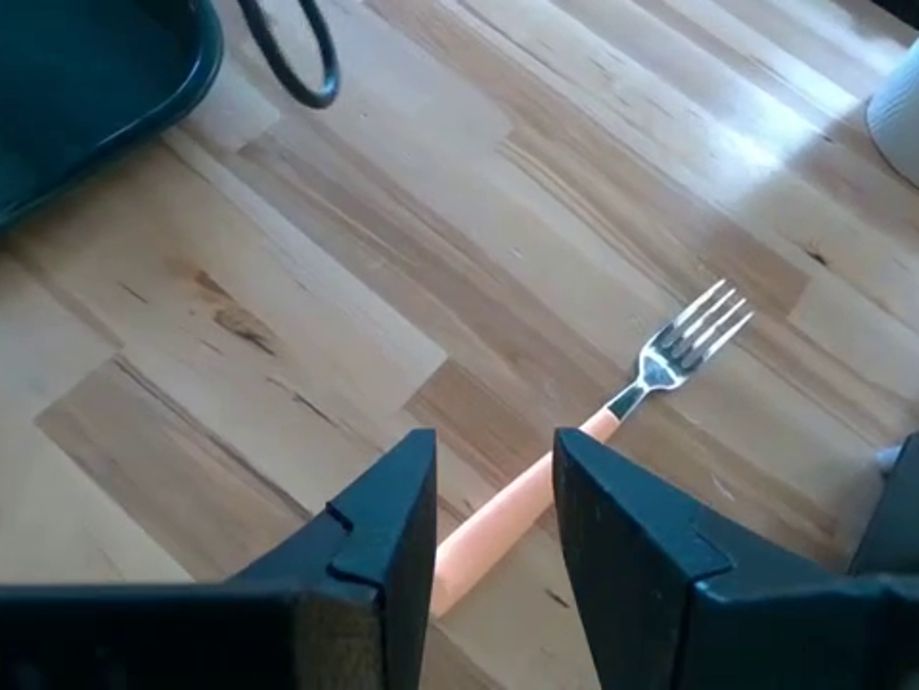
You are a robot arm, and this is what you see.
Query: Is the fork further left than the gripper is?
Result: no
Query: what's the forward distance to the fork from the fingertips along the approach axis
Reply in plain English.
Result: Still 18.6 centimetres.
